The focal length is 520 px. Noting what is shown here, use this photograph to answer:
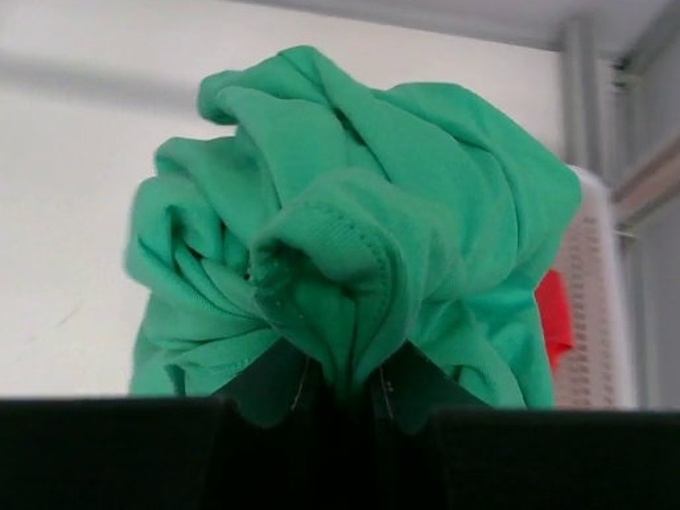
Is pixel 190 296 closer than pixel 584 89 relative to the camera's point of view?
Yes

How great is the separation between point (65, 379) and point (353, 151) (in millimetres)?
509

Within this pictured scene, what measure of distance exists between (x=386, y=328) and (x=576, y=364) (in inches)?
19.19

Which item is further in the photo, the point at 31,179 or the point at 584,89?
the point at 584,89

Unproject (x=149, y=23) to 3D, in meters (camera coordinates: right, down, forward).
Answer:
(-0.264, -0.321, 0.708)

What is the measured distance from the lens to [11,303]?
22.23 inches

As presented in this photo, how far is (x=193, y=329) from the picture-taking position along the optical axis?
0.483 feet

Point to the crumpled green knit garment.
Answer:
[349, 237]

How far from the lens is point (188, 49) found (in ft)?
2.279

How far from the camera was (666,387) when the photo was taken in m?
0.568

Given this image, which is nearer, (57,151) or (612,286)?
(612,286)

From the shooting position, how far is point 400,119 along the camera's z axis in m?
0.155

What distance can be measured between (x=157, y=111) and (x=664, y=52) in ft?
2.248

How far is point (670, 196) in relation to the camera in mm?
473

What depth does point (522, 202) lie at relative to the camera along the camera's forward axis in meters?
0.155

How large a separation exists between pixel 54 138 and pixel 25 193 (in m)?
0.079

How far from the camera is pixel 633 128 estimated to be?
0.698 m

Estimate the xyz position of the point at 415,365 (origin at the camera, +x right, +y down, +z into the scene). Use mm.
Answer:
(13, 19, 91)
